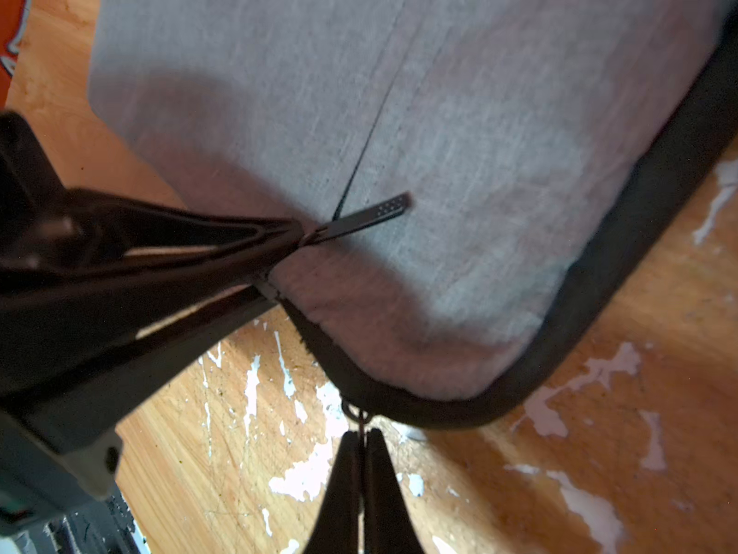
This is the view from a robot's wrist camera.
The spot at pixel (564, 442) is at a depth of 96 millimetres.
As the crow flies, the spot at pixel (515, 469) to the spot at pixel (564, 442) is 17 millimetres.
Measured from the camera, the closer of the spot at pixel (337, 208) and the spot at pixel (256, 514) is the spot at pixel (337, 208).
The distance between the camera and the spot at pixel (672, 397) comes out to 86 millimetres.
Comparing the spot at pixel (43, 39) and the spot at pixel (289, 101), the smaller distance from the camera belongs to the spot at pixel (289, 101).
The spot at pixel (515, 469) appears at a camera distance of 102 millimetres.
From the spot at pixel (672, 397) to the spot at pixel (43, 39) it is 608 millimetres.
